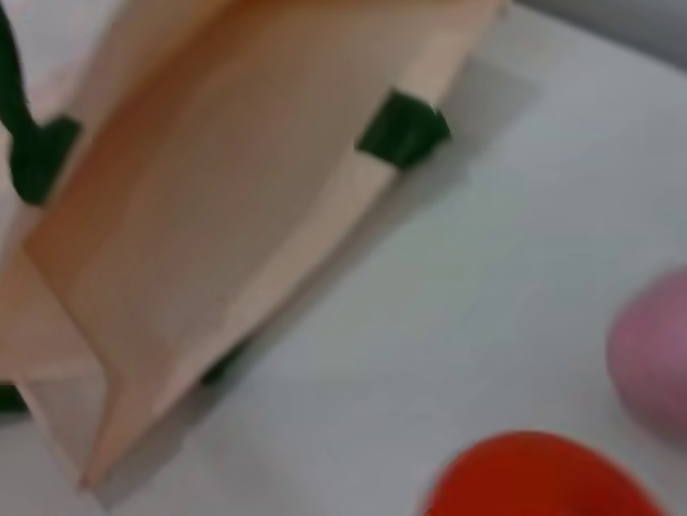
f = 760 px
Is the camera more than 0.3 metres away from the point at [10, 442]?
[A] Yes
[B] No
A
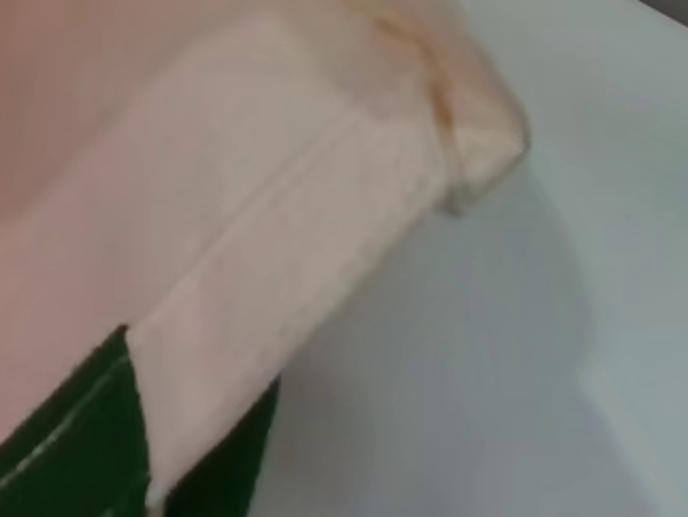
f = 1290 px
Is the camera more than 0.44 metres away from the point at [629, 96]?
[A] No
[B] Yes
A
